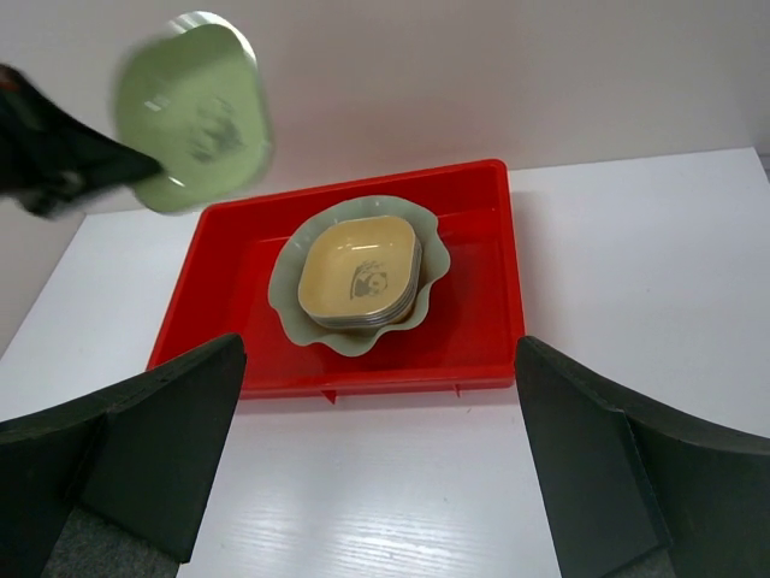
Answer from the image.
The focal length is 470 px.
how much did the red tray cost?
Can't tell from the photo.
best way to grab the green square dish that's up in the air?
Pinch it by the rim with a light, steady grip so it doesn't slip or crack.
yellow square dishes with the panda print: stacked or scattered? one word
Stacked
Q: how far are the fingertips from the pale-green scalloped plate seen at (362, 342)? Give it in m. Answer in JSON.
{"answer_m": 0.382}
